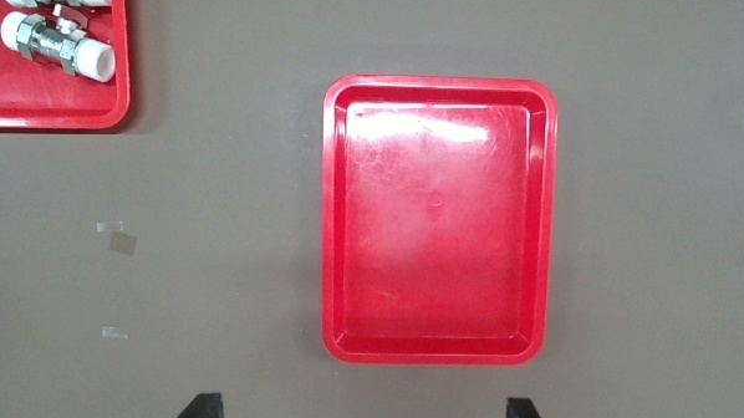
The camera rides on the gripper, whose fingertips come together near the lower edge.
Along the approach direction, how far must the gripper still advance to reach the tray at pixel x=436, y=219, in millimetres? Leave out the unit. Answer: 423
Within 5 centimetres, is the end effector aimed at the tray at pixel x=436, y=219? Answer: Nope
